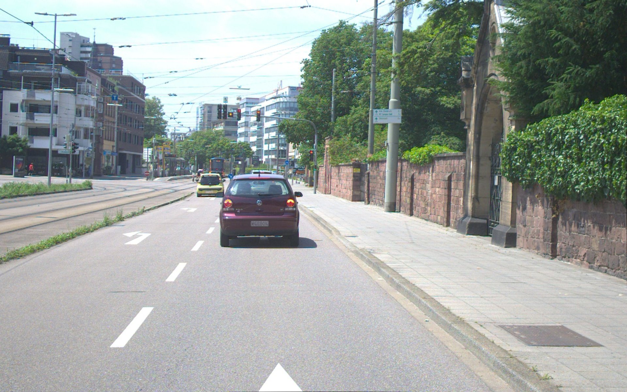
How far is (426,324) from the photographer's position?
11.2 m

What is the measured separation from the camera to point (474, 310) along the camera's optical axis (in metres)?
11.6

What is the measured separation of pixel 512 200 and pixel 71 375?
50.3ft

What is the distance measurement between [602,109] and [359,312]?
588 cm

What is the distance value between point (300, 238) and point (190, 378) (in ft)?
54.3

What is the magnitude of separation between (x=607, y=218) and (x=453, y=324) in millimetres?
6573

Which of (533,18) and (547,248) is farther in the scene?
(547,248)

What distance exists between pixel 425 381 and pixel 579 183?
9865 millimetres

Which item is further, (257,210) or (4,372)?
(257,210)

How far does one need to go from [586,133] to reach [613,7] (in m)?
2.49

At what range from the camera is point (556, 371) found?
807cm

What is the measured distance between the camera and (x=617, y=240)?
15.9 m

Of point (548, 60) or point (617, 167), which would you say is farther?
point (548, 60)

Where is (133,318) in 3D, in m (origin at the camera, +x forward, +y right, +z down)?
(11.51, -1.83, 1.29)

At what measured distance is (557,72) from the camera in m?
20.8

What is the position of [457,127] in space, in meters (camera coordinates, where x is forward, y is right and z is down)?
(78.92, 10.31, -4.53)

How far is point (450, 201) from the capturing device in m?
30.9

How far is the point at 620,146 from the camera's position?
14.7m

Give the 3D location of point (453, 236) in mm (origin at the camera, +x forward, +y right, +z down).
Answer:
(24663, 3125, 985)

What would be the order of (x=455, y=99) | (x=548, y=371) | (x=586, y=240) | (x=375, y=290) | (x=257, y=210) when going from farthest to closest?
(x=455, y=99) > (x=257, y=210) > (x=586, y=240) > (x=375, y=290) > (x=548, y=371)

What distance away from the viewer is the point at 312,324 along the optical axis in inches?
438

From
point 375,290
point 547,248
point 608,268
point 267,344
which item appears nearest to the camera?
point 267,344

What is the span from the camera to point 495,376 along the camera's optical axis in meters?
8.41
